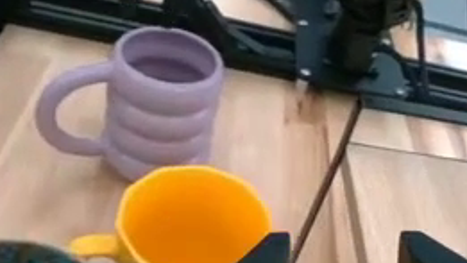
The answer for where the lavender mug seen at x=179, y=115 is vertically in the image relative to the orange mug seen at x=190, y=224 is up.
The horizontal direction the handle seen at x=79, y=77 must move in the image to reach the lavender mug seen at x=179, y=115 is right.
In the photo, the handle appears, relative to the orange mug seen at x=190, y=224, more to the left.
